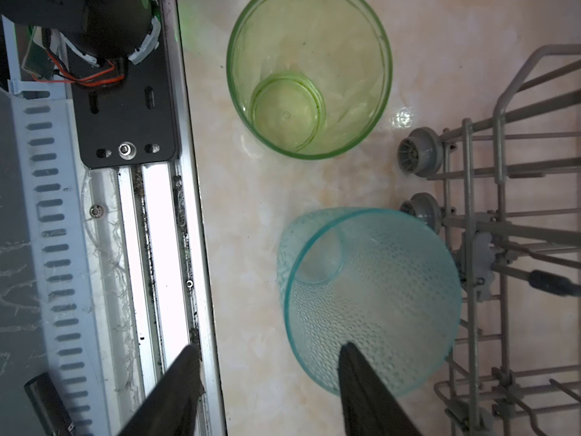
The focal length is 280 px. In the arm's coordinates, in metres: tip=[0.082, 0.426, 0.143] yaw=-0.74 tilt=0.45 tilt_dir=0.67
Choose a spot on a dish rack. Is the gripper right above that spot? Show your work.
Dish rack: at (485, 255)
Spot straight below the gripper: (252, 263)
Offset right in the picture ≈ 0.131 m
Offset up in the picture ≈ 0.021 m
Picture right, in the arm's axes = (cos(yaw), sin(yaw)) = (cos(-0.74), sin(-0.74)) = (0.738, -0.674)
Picture up, in the arm's axes = (-sin(yaw), cos(yaw)) = (0.674, 0.738)
Move = offset right · picture right + offset up · picture up = 0.131 · (0.738, -0.674) + 0.021 · (0.674, 0.738) = (0.111, -0.073) m
Target = tip + move = (0.082, 0.426) + (0.111, -0.073) = (0.193, 0.353) m
Length of the move = √(0.111² + (-0.073)²) = 0.133 m
Lined up (within 0.02 m)? 0.133 ≥ 0.02, so no
